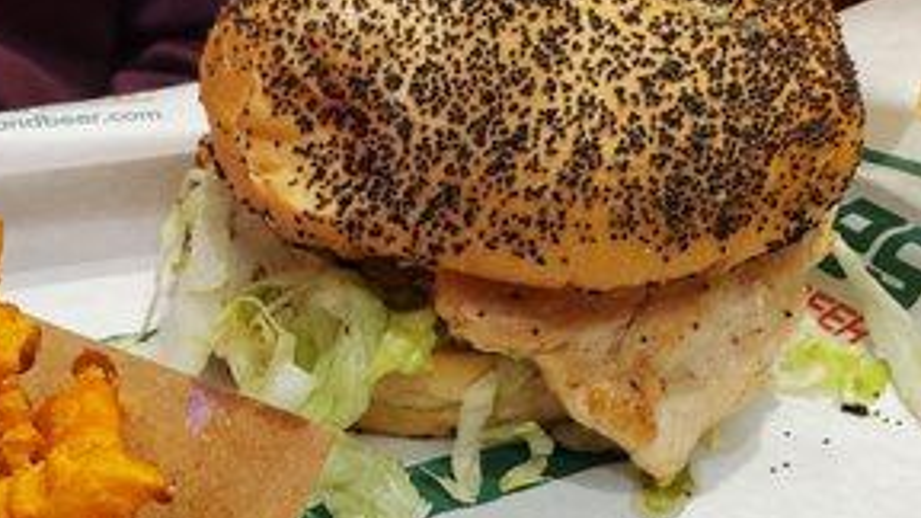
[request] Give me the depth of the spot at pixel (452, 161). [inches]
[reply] I'd say 15.6 in.
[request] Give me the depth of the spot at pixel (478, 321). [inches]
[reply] I'd say 16.0 in.
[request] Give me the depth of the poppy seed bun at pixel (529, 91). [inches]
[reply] I'd say 15.5 in.
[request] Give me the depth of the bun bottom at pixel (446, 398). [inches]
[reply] I'd say 16.5 in.
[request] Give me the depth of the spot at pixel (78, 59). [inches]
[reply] I'd say 21.5 in.
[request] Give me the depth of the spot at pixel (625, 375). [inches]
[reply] I'd say 16.1 in.
